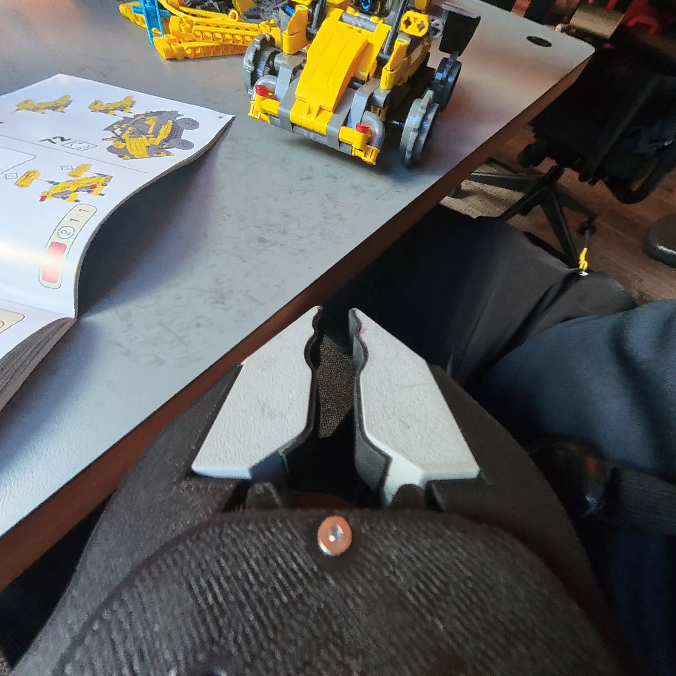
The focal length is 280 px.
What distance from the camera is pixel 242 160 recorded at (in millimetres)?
181

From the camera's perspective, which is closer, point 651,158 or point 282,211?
point 282,211

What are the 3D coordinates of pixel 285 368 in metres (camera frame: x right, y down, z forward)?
(-0.017, 0.010, 0.093)

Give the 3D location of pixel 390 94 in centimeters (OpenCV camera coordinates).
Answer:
(3.0, -14.0, 16.4)

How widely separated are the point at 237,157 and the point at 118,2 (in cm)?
26.6

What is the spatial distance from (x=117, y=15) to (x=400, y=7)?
0.286 meters

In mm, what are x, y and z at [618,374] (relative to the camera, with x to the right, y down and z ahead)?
(143, 19, 144)

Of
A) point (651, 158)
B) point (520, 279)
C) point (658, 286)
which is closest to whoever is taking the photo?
point (520, 279)

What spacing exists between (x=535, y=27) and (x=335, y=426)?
813mm

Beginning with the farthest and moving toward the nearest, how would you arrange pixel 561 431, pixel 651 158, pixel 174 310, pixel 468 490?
pixel 651 158, pixel 561 431, pixel 174 310, pixel 468 490

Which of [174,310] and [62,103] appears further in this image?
[62,103]

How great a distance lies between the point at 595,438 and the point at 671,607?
2.31 inches

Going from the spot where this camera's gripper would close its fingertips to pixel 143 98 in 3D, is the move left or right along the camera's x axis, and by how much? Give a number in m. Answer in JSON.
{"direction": "left", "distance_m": 0.136}

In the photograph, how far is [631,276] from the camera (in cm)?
120.8

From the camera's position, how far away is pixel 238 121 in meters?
0.202

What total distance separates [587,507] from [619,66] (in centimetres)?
108.8

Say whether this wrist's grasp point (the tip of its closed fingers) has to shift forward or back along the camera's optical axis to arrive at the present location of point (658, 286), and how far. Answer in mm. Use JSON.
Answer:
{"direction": "forward", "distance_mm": 1050}

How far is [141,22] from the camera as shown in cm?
25.0

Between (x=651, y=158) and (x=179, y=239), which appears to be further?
(x=651, y=158)

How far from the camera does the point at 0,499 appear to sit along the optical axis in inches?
3.44

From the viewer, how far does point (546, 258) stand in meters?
0.267

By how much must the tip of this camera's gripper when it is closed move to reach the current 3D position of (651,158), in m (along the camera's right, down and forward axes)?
(0.825, -0.457, 0.593)

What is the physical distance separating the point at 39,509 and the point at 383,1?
11.01 inches

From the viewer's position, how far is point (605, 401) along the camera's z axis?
0.140 metres

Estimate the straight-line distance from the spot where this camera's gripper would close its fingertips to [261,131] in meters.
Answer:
0.149

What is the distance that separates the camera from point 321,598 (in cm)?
4.3

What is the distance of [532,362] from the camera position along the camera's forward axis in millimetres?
186
